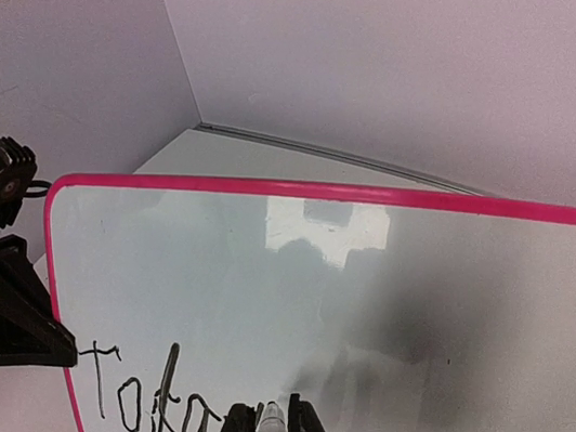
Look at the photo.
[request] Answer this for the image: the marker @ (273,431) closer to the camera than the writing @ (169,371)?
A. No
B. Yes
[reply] B. Yes
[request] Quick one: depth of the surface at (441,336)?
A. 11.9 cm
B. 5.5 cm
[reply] A. 11.9 cm
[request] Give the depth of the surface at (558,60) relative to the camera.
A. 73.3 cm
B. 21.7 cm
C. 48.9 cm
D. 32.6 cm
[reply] D. 32.6 cm
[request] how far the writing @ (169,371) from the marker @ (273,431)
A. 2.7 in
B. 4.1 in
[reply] B. 4.1 in
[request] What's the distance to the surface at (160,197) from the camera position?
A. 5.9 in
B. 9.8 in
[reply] A. 5.9 in
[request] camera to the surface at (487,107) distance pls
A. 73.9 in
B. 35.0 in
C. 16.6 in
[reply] C. 16.6 in
